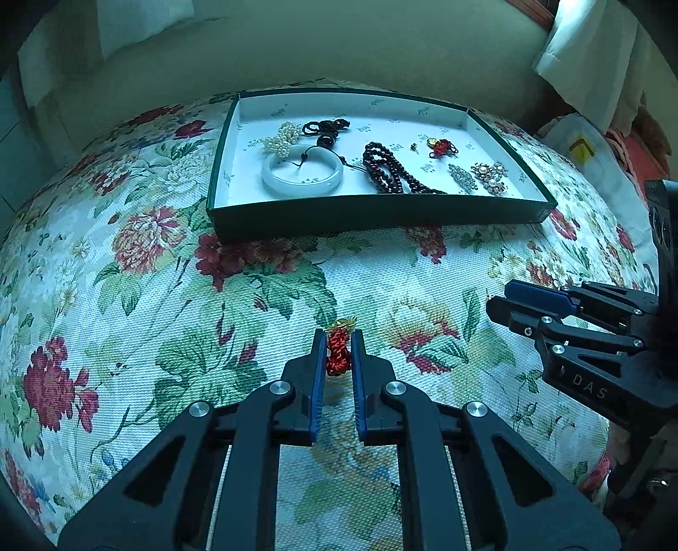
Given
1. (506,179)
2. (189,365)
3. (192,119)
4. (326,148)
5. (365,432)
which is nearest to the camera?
(365,432)

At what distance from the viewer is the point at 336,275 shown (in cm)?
16.7

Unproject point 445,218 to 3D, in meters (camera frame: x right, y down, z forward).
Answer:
(0.087, -0.045, 0.196)

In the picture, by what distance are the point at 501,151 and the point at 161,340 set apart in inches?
16.10

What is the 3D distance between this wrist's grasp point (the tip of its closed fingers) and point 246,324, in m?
0.055

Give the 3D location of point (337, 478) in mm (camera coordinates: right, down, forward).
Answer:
(-1, 105, 104)

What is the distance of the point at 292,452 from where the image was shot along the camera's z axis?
0.109 m

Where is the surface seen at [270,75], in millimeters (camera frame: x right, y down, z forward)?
(-138, -402, 405)

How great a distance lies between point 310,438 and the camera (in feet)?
0.201

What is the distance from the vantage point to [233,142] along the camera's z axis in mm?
222

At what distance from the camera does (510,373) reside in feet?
0.465

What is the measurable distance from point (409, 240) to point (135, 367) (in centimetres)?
20.9

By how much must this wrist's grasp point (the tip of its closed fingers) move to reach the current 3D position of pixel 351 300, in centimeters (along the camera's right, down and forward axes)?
(0.8, -1.8, 2.8)

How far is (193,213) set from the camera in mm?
182

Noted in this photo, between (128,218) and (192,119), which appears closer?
(128,218)

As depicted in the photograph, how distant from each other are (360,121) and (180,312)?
11.30 inches

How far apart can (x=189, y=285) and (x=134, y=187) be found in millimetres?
151

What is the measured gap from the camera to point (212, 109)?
327mm

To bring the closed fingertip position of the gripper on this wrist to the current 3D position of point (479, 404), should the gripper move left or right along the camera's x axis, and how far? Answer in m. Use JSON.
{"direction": "right", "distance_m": 0.042}

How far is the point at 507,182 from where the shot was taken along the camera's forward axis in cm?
26.5

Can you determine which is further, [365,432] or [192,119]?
[192,119]

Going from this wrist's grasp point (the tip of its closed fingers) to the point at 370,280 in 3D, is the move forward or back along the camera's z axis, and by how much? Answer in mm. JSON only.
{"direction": "forward", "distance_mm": 38}

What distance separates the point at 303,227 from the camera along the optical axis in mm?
172

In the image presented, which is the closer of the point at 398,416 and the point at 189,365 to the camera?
the point at 398,416

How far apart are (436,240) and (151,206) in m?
0.245

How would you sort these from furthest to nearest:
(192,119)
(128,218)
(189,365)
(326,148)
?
1. (192,119)
2. (326,148)
3. (128,218)
4. (189,365)

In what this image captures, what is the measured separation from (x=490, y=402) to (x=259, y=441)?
0.145 meters
